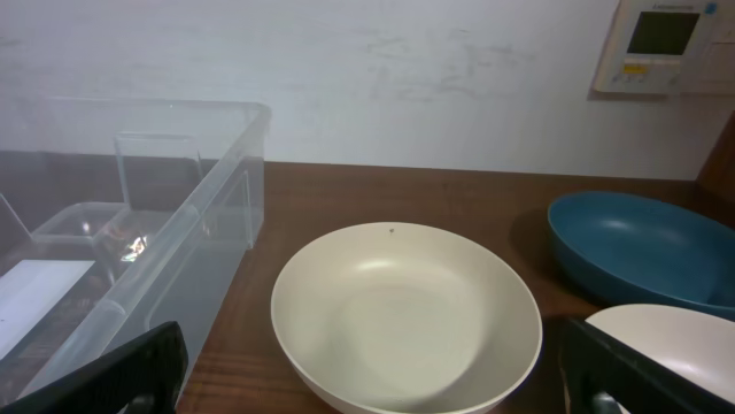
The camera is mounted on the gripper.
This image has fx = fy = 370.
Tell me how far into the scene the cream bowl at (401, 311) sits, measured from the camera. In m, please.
approx. 0.340 m

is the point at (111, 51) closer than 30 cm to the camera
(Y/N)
N

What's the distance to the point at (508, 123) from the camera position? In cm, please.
approx. 58.5 cm

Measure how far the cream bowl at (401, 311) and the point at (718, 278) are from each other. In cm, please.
approx. 34.0 cm

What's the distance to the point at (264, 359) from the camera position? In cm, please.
approx. 29.0 cm

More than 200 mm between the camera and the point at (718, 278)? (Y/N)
Y

